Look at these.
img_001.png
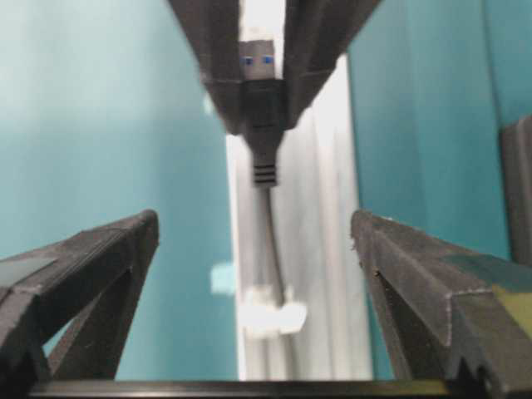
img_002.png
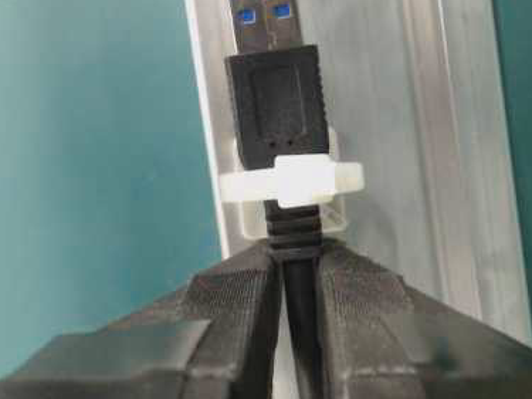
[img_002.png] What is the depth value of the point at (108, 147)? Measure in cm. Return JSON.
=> {"estimate_cm": 21.3}
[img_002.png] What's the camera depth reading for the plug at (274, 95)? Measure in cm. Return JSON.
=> {"estimate_cm": 15.2}
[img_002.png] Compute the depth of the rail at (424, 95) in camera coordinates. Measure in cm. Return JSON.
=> {"estimate_cm": 20.2}
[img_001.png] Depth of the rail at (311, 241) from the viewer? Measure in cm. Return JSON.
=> {"estimate_cm": 26.9}
